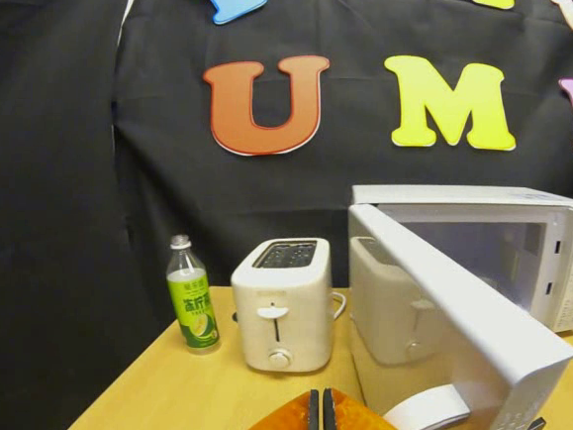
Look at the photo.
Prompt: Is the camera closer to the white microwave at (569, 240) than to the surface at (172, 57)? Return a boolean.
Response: true

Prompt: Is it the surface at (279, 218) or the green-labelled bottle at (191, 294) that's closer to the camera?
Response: Looks like the green-labelled bottle at (191, 294).

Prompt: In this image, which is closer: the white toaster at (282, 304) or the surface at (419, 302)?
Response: The surface at (419, 302) is in front.

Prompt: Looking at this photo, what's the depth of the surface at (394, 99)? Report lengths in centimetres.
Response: Around 69.3 cm.

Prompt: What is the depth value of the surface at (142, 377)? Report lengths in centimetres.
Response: It's about 36.3 cm away.

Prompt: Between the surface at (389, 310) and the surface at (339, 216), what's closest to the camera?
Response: The surface at (389, 310), by the look of it.

